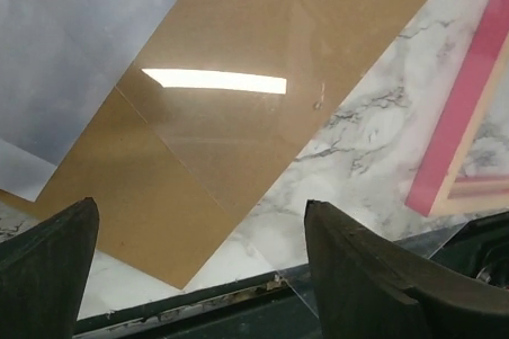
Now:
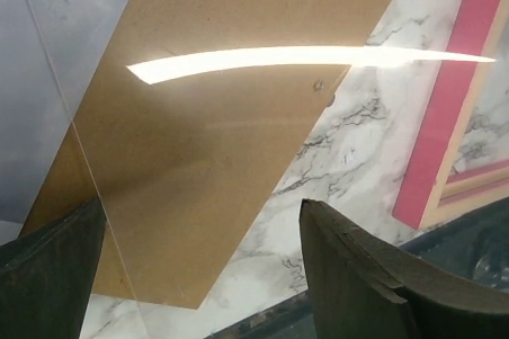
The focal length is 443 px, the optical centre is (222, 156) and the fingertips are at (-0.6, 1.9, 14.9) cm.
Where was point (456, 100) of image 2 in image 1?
[468, 106]
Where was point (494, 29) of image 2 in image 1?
[507, 46]
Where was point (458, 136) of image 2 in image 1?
[468, 141]
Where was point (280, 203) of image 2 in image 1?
[311, 166]
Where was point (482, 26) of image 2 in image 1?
[497, 41]
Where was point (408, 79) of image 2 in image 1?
[430, 75]
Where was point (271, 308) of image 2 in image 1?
[290, 270]
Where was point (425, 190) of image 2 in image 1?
[436, 181]
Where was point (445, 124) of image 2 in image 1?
[457, 127]
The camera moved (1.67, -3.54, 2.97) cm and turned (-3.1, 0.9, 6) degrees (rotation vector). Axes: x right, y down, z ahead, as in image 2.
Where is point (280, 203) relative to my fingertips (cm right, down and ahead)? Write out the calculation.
Same point in image 1: (311, 166)
Lens distortion: small
Without the rotation = (311, 166) rotated by (3.1, -0.9, -6) degrees = (303, 133)
Parallax in y = 133 - 203 = -70 px
Pixels from centre = 133 - 156 = -23 px
Depth = (focal length * move down - pixels from centre * move ahead) / parallax = (443 * (-3.54) - (-23) * 2.97) / (-70) = (-1568.22 - (-68.31)) / (-70) = -1499.91 / (-70) = 21.4 cm
Right of the camera = (x - centre x) * depth / focal length = (280 - 222) * 21.4 / 443 = 2.8 cm
Down from the camera = (y - centre y) * depth / focal length = (203 - 156) * 21.4 / 443 = 2.3 cm
Offset = (right, down, depth) - fingertips = (2.8, 2.3, 21.4) - (-0.6, 1.9, 14.9) = (3.4, 0.4, 6.5) cm
Between the fingers? no
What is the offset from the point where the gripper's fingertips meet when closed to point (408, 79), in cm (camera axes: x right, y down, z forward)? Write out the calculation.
Same point in image 1: (430, 75)
Lens distortion: small
Without the rotation = (430, 75) rotated by (3.1, -0.9, -6) degrees = (413, 29)
Parallax in y = 29 - 79 = -50 px
Pixels from centre = 29 - 156 = -127 px
Depth = (focal length * move down - pixels from centre * move ahead) / parallax = (443 * (-3.54) - (-127) * 2.97) / (-50) = (-1568.22 - (-377.19)) / (-50) = -1191.03 / (-50) = 23.8 cm
Right of the camera = (x - centre x) * depth / focal length = (408 - 222) * 23.8 / 443 = 10.0 cm
Down from the camera = (y - centre y) * depth / focal length = (79 - 156) * 23.8 / 443 = -4.1 cm
Offset = (right, down, depth) - fingertips = (10.0, -4.1, 23.8) - (-0.6, 1.9, 14.9) = (10.6, -6.0, 8.9) cm
Between the fingers? no
